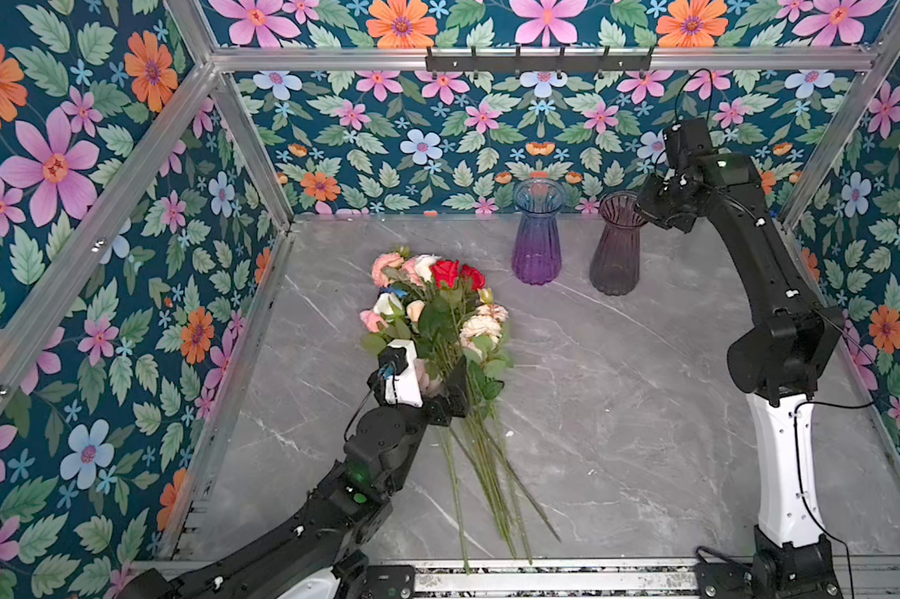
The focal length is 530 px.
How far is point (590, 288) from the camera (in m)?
1.082
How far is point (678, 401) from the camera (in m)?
0.939
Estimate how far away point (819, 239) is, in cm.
115.1
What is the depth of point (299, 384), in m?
0.963
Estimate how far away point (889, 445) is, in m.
0.939
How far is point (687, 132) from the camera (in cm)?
74.6
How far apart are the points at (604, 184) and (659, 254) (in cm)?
19.9
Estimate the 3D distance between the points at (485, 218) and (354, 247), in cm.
30.2
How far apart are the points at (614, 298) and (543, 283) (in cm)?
14.7
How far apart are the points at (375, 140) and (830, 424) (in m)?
1.007
